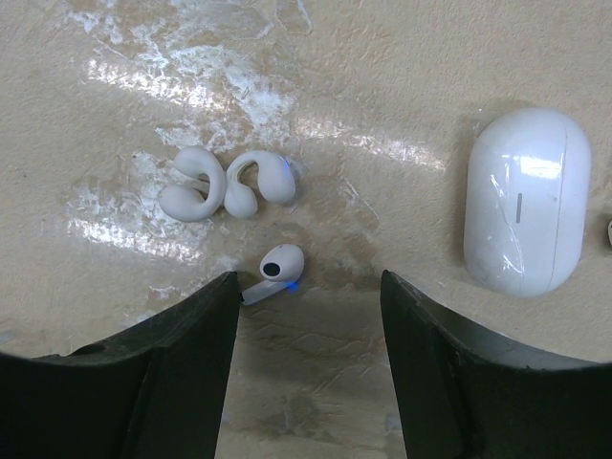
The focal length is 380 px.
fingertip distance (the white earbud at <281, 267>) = 2.2 centimetres
